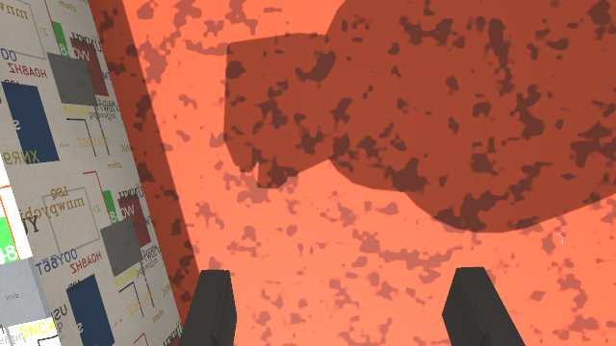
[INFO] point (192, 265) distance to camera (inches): 6.3
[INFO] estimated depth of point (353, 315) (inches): 6.1
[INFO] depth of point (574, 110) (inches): 5.4
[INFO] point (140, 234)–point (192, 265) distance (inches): 1.0
